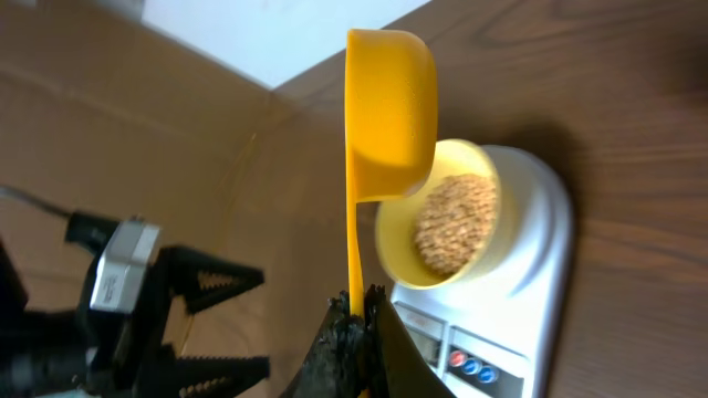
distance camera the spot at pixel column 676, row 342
About 20.8cm

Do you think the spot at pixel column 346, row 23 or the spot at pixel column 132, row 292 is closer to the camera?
The spot at pixel column 132, row 292

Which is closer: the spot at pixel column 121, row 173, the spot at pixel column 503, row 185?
The spot at pixel column 503, row 185

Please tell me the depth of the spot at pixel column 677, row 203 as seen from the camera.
About 22.6cm

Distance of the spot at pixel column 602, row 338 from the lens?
About 23.5cm

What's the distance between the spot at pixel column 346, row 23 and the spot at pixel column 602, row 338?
About 59.9cm

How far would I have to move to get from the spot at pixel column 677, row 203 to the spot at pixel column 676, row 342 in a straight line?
About 8.4cm

